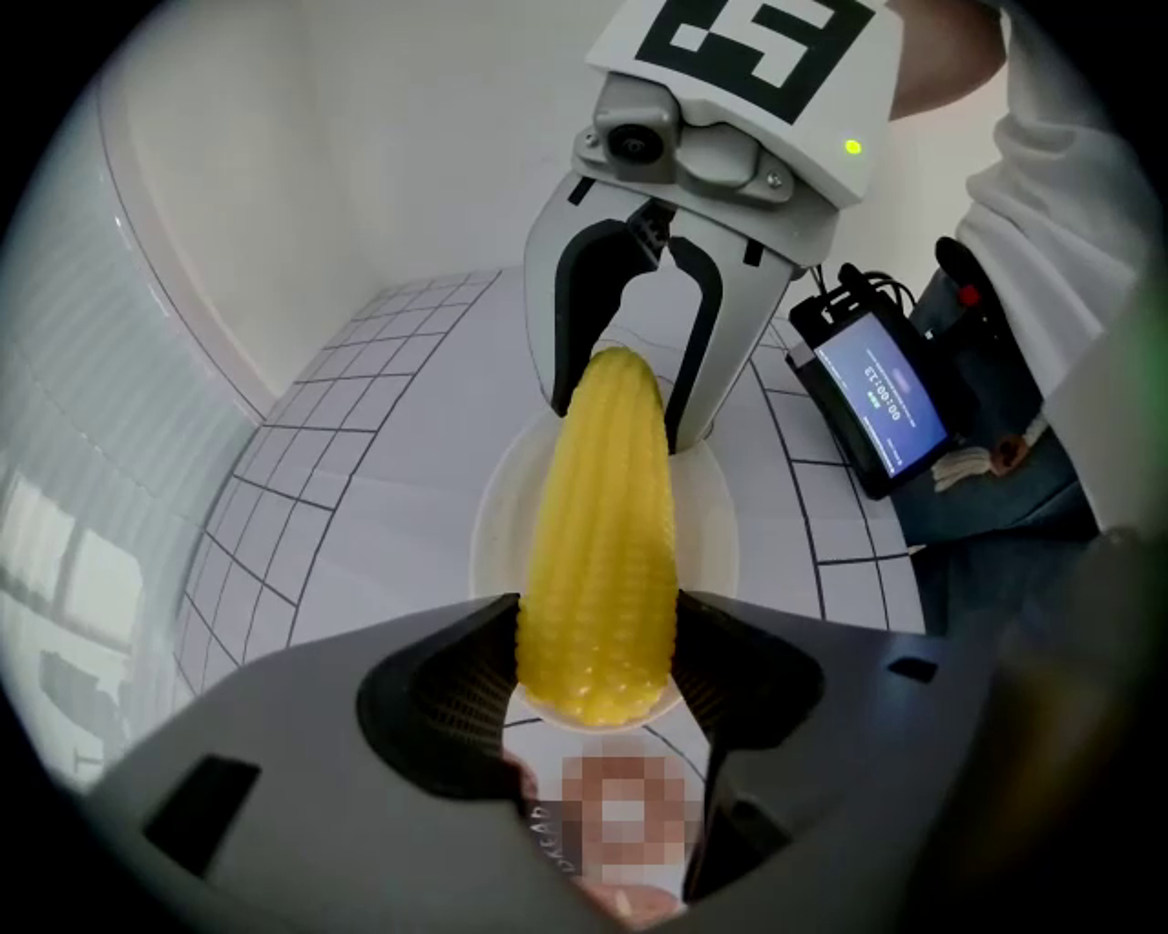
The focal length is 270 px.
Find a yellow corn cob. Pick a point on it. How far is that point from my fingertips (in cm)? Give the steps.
Where the fingertips would meet: at (606, 590), depth: about 11.0 cm
Yellow corn cob: at (597, 612), depth: about 6.8 cm
Forward = object depth - fingertip depth = 6.8 - 11.0 = -4.2 cm
Right of the fingertips: about -0.5 cm
Down from the fingertips: about -1.4 cm
Straight-line distance = sqrt(forward^2 + right^2 + down^2) = sqrt((-4.2)^2 + (-0.5)^2 + (-1.4)^2) = 4.5 cm
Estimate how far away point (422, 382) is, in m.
0.214
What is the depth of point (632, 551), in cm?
7.8
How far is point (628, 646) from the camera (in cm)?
6.6
